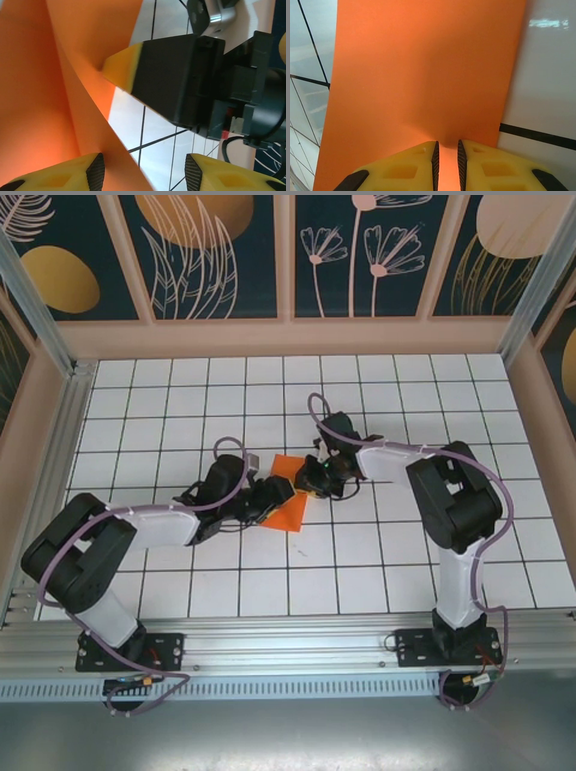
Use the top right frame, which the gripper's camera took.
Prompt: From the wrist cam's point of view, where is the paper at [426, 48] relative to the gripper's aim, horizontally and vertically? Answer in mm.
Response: Left 10 millimetres, up 47 millimetres.

